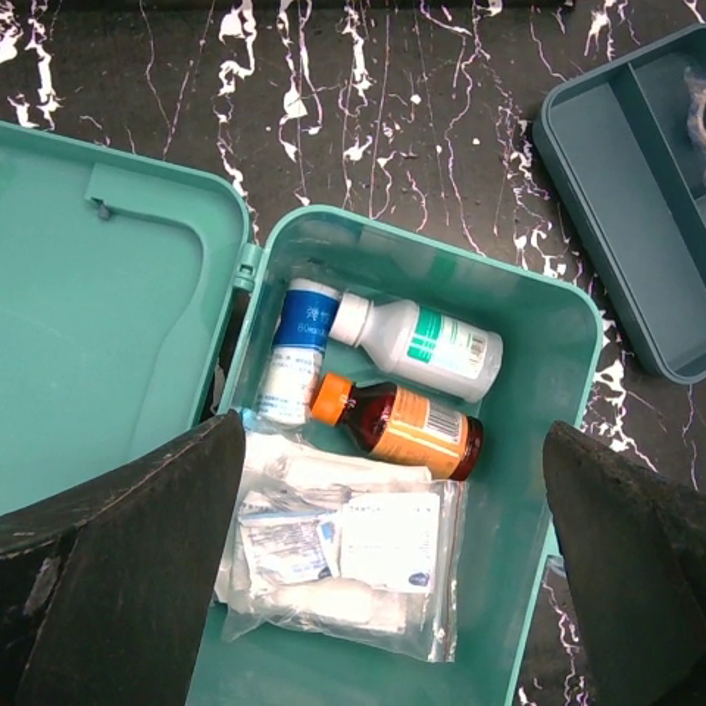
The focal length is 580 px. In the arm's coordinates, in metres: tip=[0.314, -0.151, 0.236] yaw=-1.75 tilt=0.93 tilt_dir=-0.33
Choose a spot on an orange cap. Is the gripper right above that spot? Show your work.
Orange cap: pixel (331, 399)
Going straight down, the gripper lands at: (329, 404)
Gap right in the picture ≈ 0.000 m
Gap up in the picture ≈ 0.003 m
Picture right, in the arm's axes = (cos(yaw), sin(yaw)) = (cos(-1.75), sin(-1.75)) = (-0.178, -0.984)
Picture up, in the arm's axes = (-sin(yaw), cos(yaw)) = (0.984, -0.178)
Move = gap right * picture right + gap up * picture up = 0.000 * (-0.178, -0.984) + 0.003 * (0.984, -0.178) = (0.003, -0.001) m
New position = tip + move = (0.314, -0.151) + (0.003, -0.001) = (0.317, -0.152) m
Distance to move = sqrt(0.003^2 + (-0.001)^2) = 0.003 m
Lined up (within 0.02 m)? 0.003 < 0.02, so yes
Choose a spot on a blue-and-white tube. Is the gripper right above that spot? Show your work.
Blue-and-white tube: pixel (293, 350)
Going straight down, the gripper lands at: (329, 404)
Gap right in the picture ≈ -0.021 m
Gap up in the picture ≈ 0.031 m
Picture right, in the arm's axes = (cos(yaw), sin(yaw)) = (cos(-1.75), sin(-1.75)) = (-0.178, -0.984)
Picture up, in the arm's axes = (-sin(yaw), cos(yaw)) = (0.984, -0.178)
Move = gap right * picture right + gap up * picture up = -0.021 * (-0.178, -0.984) + 0.031 * (0.984, -0.178) = (0.034, 0.015) m
New position = tip + move = (0.314, -0.151) + (0.034, 0.015) = (0.348, -0.136) m
Distance to move = sqrt(0.034^2 + 0.015^2) = 0.037 m
Lined up (within 0.02 m)? 0.037 >= 0.02, so no
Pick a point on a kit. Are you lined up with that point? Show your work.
Kit: pixel (564, 368)
Going straight down, the gripper lands at: (329, 404)
Gap right in the picture ≈ 0.109 m
Gap up in the picture ≈ 0.020 m
Picture right, in the arm's axes = (cos(yaw), sin(yaw)) = (cos(-1.75), sin(-1.75)) = (-0.178, -0.984)
Picture up, in the arm's axes = (-sin(yaw), cos(yaw)) = (0.984, -0.178)
Move = gap right * picture right + gap up * picture up = 0.109 * (-0.178, -0.984) + 0.020 * (0.984, -0.178) = (0.000, -0.111) m
New position = tip + move = (0.314, -0.151) + (0.000, -0.111) = (0.314, -0.262) m
Distance to move = sqrt(0.000^2 + (-0.111)^2) = 0.111 m
Lined up (within 0.02 m)? 0.111 >= 0.02, so no
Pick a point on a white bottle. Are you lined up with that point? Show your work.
White bottle: pixel (422, 341)
Going straight down, the gripper lands at: (329, 404)
Gap right in the picture ≈ 0.051 m
Gap up in the picture ≈ 0.036 m
Picture right, in the arm's axes = (cos(yaw), sin(yaw)) = (cos(-1.75), sin(-1.75)) = (-0.178, -0.984)
Picture up, in the arm's axes = (-sin(yaw), cos(yaw)) = (0.984, -0.178)
Move = gap right * picture right + gap up * picture up = 0.051 * (-0.178, -0.984) + 0.036 * (0.984, -0.178) = (0.026, -0.057) m
New position = tip + move = (0.314, -0.151) + (0.026, -0.057) = (0.340, -0.208) m
Distance to move = sqrt(0.026^2 + (-0.057)^2) = 0.063 m
Lined up (within 0.02 m)? 0.063 >= 0.02, so no
